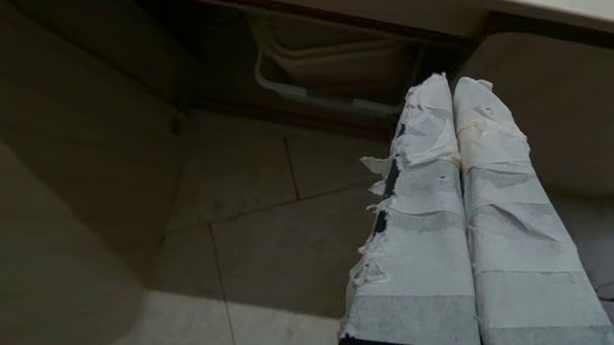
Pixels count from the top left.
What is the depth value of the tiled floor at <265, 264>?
117.3 cm or so.
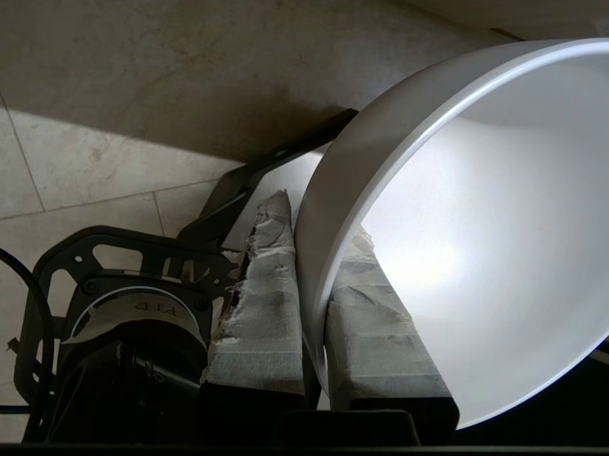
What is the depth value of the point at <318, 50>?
70.3 cm or so.
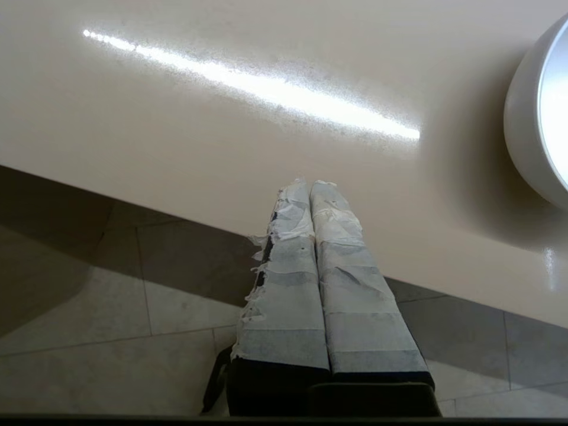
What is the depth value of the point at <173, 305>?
113.4 cm or so.
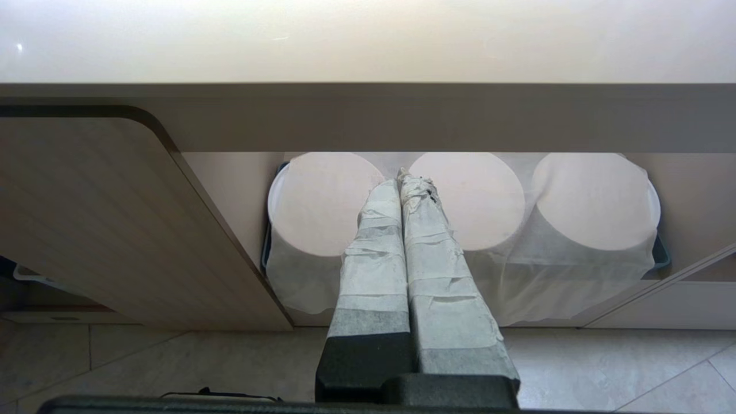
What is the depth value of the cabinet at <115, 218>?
49.2 cm or so.
